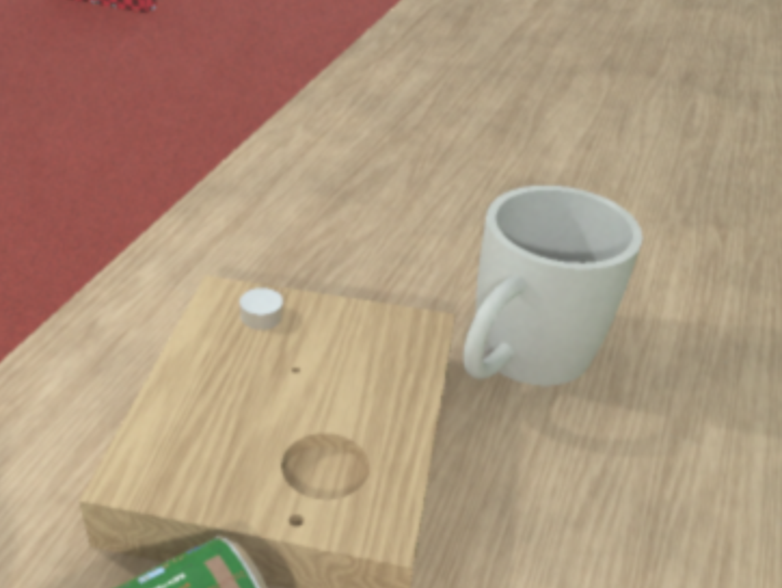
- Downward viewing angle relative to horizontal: 37 deg
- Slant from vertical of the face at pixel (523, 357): 9 deg
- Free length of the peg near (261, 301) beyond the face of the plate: 11 millimetres
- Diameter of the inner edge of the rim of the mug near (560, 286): 72 millimetres
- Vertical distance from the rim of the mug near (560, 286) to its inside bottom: 85 millimetres
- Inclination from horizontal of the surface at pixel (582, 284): 89 deg
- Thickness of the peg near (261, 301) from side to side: 23 millimetres
